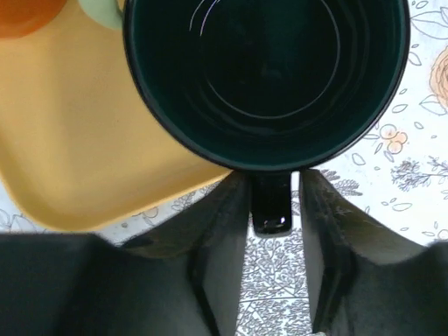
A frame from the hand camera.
lateral delta fingertips to the dark green cup at (266, 38)
[mm]
Estimate: 3 mm left.
how far left-right is the yellow tray at (39, 170) relative to the hand
[mm]
Estimate: 132 mm left.
Project the fingertip-to-dark green cup at (266, 38) vector onto the approach axis: how long is it? [mm]
33 mm along the approach axis.
Teleop check — nudging the hand 18 mm forward, would it still be short of the yellow tray at (39, 170)?
Yes.
